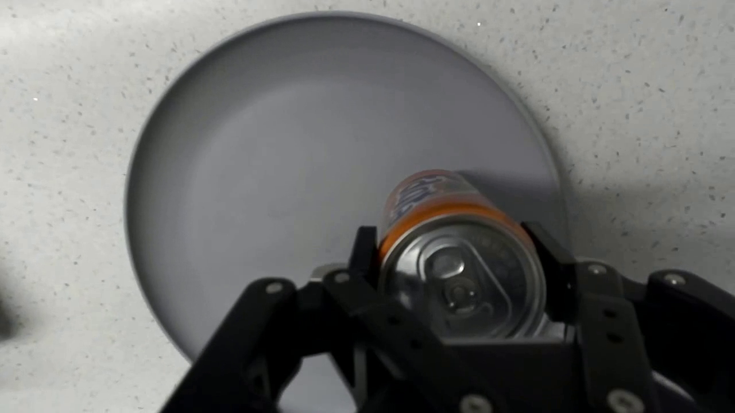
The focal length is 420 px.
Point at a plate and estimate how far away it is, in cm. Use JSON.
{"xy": [275, 143], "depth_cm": 25.2}
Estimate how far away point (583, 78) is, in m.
0.23
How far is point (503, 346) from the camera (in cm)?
9.4
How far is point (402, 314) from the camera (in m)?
0.10
